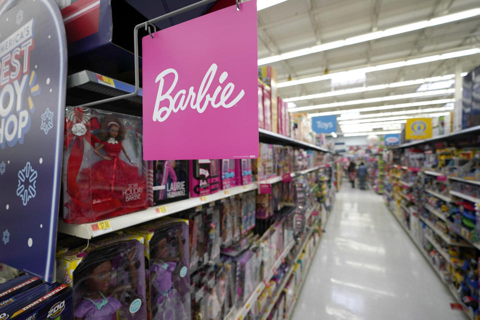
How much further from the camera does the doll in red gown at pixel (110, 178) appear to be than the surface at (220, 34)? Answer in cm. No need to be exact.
12 cm
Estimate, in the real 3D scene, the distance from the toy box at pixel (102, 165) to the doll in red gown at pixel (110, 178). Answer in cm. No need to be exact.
4 cm
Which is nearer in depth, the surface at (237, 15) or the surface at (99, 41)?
the surface at (237, 15)
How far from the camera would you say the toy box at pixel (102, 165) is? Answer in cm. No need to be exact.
70 cm
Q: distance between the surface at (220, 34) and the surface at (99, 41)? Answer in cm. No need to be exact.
34 cm
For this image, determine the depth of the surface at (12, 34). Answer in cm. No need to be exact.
77 cm
